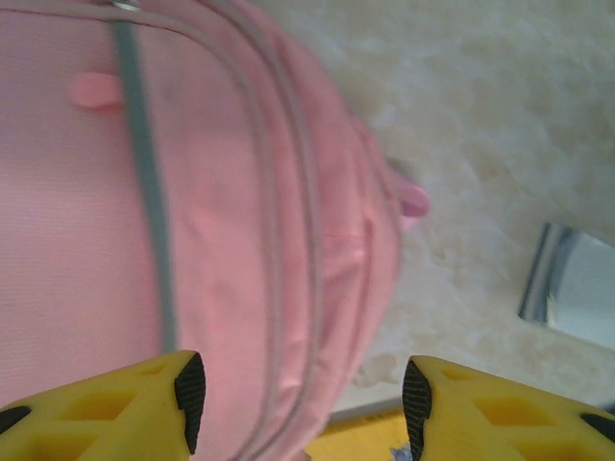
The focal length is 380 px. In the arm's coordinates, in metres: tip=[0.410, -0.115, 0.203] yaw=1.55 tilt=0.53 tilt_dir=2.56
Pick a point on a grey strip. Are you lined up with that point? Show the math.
Grey strip: at (135, 106)
Spot straight below the gripper: (250, 305)
Error right in the image: about -0.048 m
Error up in the image: about 0.083 m
Image right, in the arm's axes = (cos(yaw), sin(yaw)) = (cos(1.55), sin(1.55)) = (0.021, 1.000)
Image up, in the arm's axes = (-sin(yaw), cos(yaw)) = (-1.000, 0.021)
Move = error right * image right + error up * image up = -0.048 * (0.021, 1.000) + 0.083 * (-1.000, 0.021) = (-0.084, -0.046) m
Goal = tip + move = (0.410, -0.115) + (-0.084, -0.046) = (0.326, -0.161) m
Distance to move = sqrt((-0.084)^2 + (-0.046)^2) = 0.096 m
Lined up (within 0.02 m)? 0.096 >= 0.02, so no
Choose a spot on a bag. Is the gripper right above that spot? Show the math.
Bag: at (202, 201)
Spot straight below the gripper: (250, 305)
Error right in the image: about -0.022 m
Error up in the image: about 0.047 m
Image right, in the arm's axes = (cos(yaw), sin(yaw)) = (cos(1.55), sin(1.55)) = (0.021, 1.000)
Image up, in the arm's axes = (-sin(yaw), cos(yaw)) = (-1.000, 0.021)
Move = error right * image right + error up * image up = -0.022 * (0.021, 1.000) + 0.047 * (-1.000, 0.021) = (-0.047, -0.021) m
Goal = tip + move = (0.410, -0.115) + (-0.047, -0.021) = (0.363, -0.136) m
Distance to move = sqrt((-0.047)^2 + (-0.021)^2) = 0.051 m
Lined up (within 0.02 m)? 0.051 >= 0.02, so no
